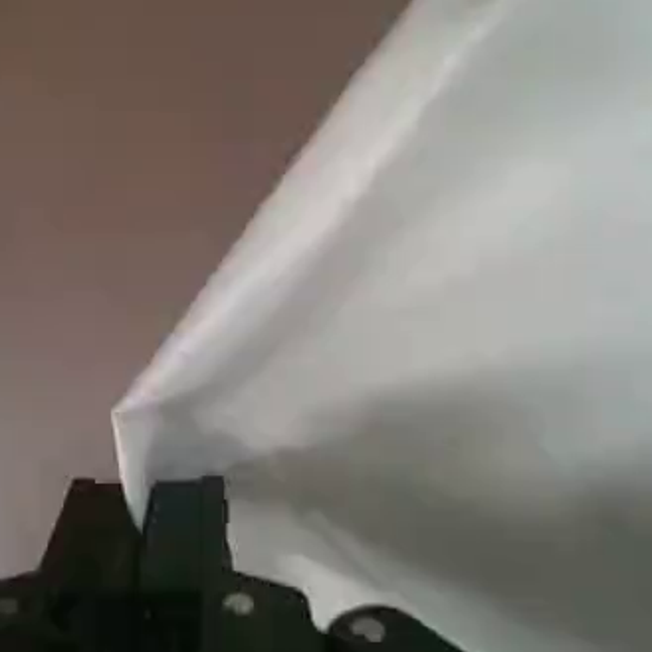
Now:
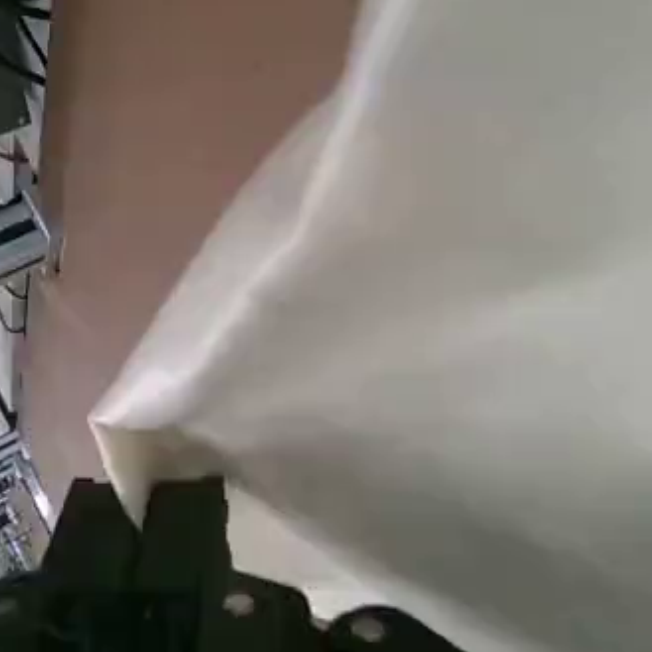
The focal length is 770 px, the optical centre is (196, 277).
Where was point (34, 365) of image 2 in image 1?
out of view
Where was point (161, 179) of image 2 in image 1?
out of view
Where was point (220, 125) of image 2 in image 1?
[26, 123]
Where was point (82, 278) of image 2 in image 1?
out of view
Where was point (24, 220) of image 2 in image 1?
out of view
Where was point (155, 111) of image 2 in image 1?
out of view
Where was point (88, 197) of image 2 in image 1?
out of view
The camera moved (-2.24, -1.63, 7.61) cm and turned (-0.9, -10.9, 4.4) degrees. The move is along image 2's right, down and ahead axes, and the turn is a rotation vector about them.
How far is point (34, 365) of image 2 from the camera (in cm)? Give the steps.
In image 1: out of view, so can't triangulate
Depth ≈ 94.1 cm
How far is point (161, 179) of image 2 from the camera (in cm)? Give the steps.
In image 1: out of view, so can't triangulate
Depth ≈ 32.2 cm
